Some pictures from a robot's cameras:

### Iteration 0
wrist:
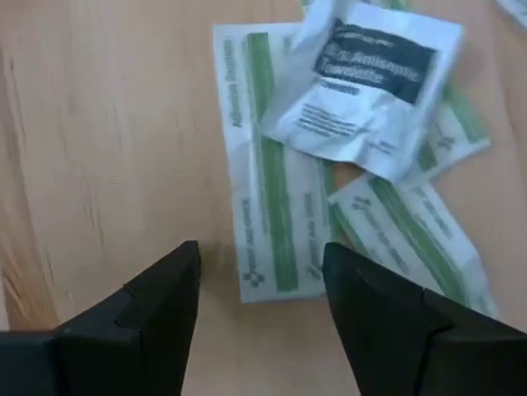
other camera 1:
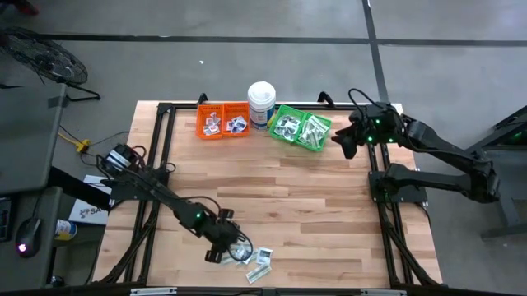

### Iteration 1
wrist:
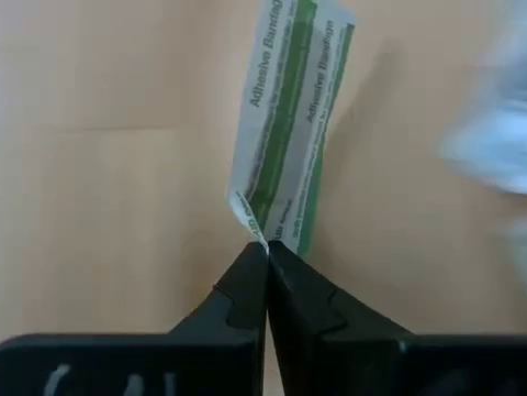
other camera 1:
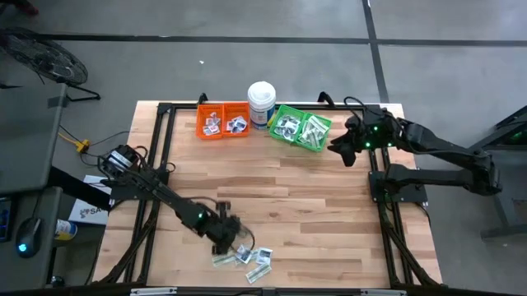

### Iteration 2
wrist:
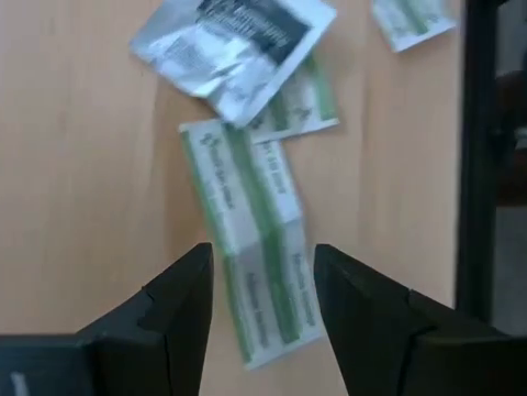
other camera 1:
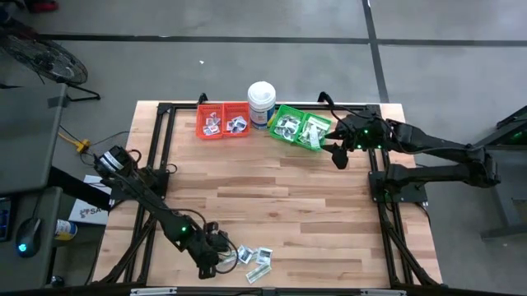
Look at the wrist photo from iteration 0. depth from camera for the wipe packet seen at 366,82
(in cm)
That's 12.2 centimeters.

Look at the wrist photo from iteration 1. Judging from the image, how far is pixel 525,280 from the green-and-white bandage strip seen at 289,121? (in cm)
Somewhere around 7.6 centimeters.

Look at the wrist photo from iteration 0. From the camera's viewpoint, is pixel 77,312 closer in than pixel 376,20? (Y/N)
Y

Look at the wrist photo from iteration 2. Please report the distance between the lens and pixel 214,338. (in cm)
Depth: 12.1 centimeters.

